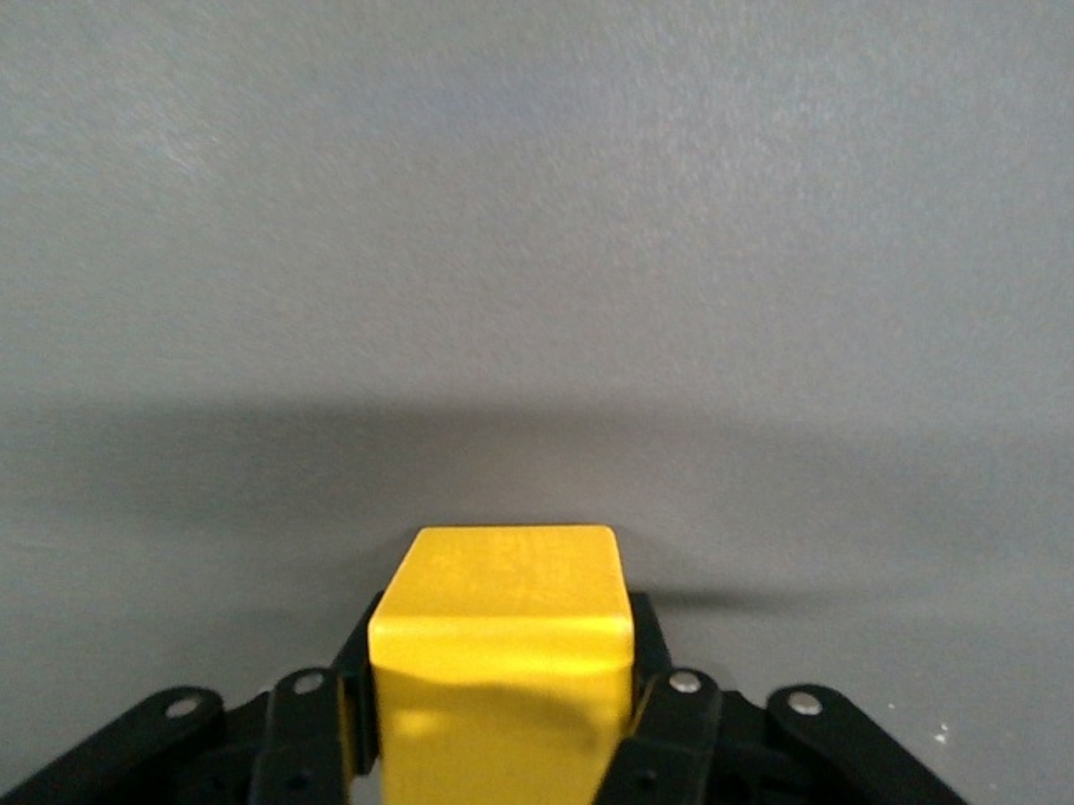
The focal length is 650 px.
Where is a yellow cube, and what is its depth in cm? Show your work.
Pixel: (500, 663)
Opposite edges: (371, 664), (633, 664)
Size in pixels = 633 - 371 = 262 px
True size ≈ 5.0 cm
Distance from the camera = focal length · true size / size in pixels = 650 · 5.0 / 262 = 12.4 cm
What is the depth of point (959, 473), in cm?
16.7
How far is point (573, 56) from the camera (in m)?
0.150
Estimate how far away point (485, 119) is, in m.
0.152
